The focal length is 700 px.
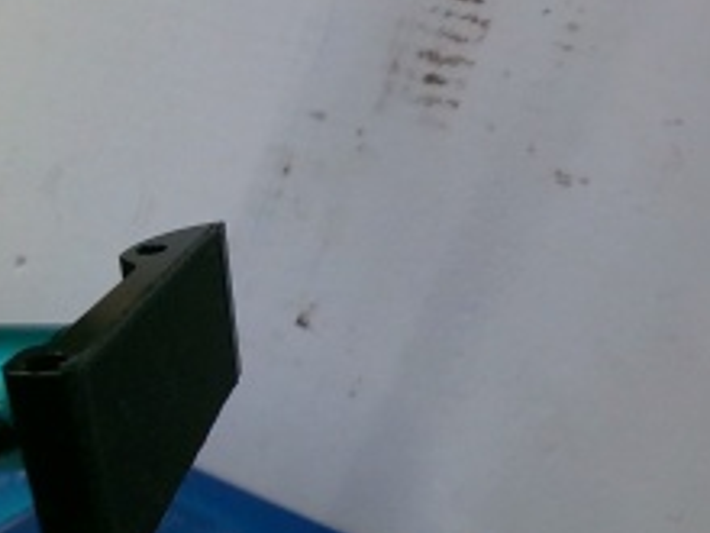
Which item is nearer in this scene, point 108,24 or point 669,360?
point 669,360

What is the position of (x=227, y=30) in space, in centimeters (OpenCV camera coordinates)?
(-6.4, -12.2, 37.0)

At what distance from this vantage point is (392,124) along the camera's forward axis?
0.348 metres

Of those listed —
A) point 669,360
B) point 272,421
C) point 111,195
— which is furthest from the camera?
point 111,195

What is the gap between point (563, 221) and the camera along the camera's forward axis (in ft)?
1.069

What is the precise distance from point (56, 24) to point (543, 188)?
0.272 m

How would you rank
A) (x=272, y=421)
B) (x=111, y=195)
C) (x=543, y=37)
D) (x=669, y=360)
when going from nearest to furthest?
1. (x=669, y=360)
2. (x=543, y=37)
3. (x=272, y=421)
4. (x=111, y=195)

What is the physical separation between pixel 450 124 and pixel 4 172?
23.7 centimetres

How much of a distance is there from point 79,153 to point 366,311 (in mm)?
174

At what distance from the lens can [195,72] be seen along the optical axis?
37.3 cm

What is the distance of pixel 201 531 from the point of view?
31.7 cm

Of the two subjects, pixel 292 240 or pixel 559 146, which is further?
pixel 292 240

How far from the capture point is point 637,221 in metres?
0.318

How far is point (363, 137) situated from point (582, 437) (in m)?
0.180

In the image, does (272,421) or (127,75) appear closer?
(272,421)

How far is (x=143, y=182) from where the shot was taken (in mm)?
376

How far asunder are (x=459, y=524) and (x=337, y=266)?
136 mm

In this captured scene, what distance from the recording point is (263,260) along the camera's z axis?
359mm

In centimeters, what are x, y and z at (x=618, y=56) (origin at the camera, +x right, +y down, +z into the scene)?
(12.8, -10.2, 32.3)

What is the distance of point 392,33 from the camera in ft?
1.147

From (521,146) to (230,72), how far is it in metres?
0.154

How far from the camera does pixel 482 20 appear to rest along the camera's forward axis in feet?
1.113

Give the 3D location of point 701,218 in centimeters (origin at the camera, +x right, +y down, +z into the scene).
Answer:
(16.3, -2.3, 31.1)
